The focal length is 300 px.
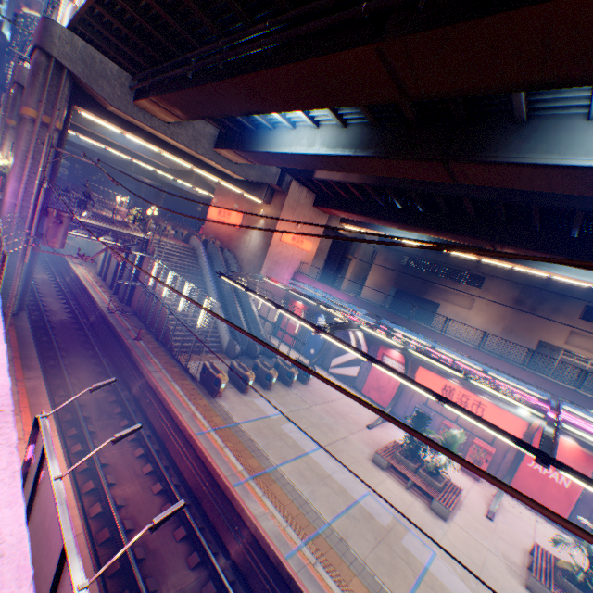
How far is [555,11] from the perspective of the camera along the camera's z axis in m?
4.70

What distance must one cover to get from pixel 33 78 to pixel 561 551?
34518 mm

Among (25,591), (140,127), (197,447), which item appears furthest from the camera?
(140,127)

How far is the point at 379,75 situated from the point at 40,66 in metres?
17.3

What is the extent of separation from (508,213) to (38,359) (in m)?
26.6

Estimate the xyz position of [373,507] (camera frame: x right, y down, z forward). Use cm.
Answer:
(329, 897, 1262)

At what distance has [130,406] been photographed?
1465 centimetres

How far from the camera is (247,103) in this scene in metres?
11.9

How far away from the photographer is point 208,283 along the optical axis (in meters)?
25.3

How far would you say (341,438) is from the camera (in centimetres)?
1689

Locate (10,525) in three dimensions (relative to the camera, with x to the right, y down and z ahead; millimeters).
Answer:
(-2130, 1709, 2209)

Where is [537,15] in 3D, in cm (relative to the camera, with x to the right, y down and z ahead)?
(394, -459, 484)

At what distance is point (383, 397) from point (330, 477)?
10.8 m

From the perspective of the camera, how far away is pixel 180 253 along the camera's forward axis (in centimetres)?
2567

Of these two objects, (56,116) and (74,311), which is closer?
(56,116)

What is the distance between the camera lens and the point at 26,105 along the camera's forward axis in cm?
1494

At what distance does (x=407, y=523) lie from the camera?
1238cm

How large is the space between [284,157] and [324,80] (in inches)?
343

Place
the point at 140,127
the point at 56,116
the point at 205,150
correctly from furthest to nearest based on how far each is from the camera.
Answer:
the point at 205,150 > the point at 140,127 > the point at 56,116

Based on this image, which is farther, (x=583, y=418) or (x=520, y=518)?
(x=520, y=518)

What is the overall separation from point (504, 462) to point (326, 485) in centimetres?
1232

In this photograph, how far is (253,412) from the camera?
16266mm

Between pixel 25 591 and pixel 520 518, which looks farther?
pixel 520 518
